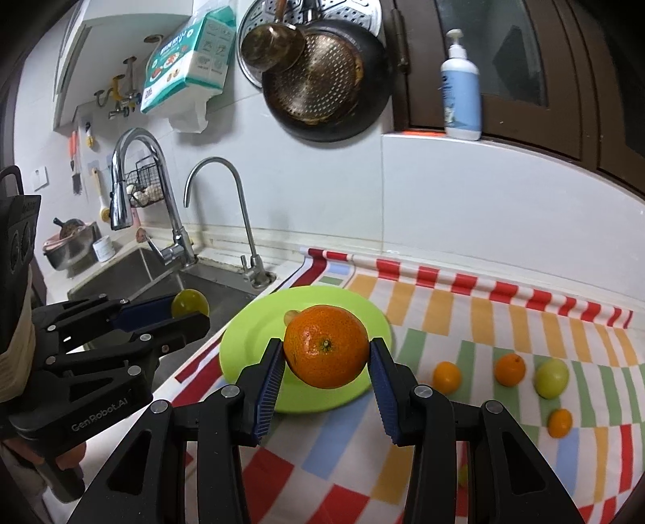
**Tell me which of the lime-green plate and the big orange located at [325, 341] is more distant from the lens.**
the lime-green plate

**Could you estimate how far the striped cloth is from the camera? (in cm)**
approx. 17.9 cm

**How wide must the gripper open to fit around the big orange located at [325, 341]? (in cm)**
approx. 3.9 cm

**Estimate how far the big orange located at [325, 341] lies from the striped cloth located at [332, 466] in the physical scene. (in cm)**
approx. 16.4 cm

